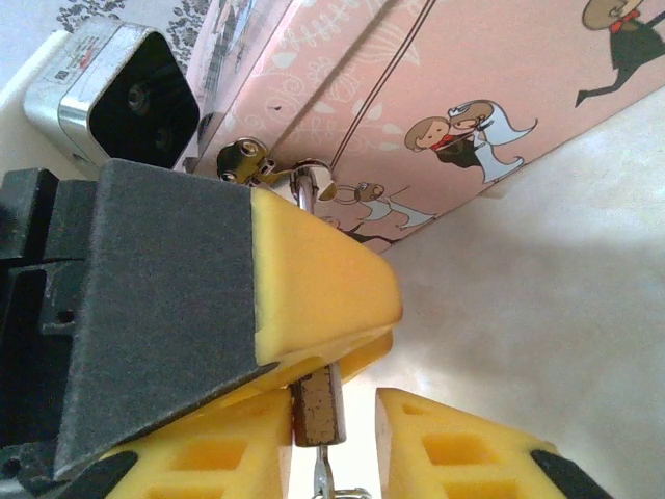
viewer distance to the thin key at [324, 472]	9 cm
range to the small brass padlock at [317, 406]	9 cm
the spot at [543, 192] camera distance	12 cm
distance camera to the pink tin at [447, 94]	10 cm
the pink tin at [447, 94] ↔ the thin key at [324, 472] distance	9 cm
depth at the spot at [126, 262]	7 cm
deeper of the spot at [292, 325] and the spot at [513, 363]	The spot at [513, 363]
